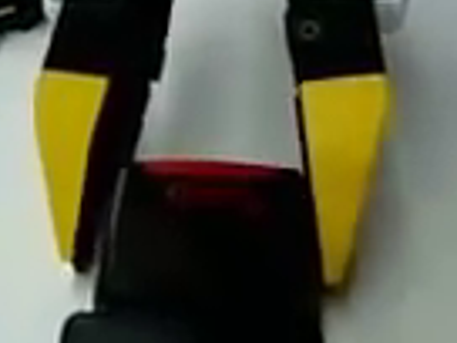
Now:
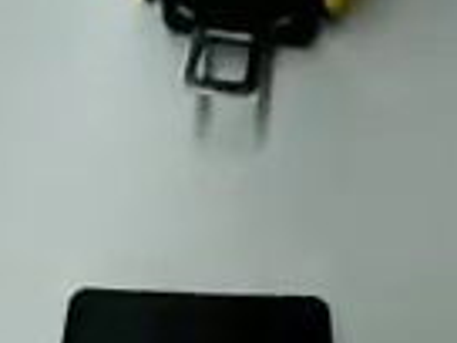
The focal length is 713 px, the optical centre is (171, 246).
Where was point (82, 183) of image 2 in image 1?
out of view
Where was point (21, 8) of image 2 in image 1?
out of view
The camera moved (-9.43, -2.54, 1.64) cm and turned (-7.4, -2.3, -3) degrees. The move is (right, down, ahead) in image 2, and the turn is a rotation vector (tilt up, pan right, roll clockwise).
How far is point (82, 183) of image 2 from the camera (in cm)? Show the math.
Match in image 1: out of view, so can't triangulate
Estimated depth ≈ 18.9 cm
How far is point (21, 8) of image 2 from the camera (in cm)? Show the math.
Match in image 1: out of view, so can't triangulate
Estimated depth ≈ 24.2 cm
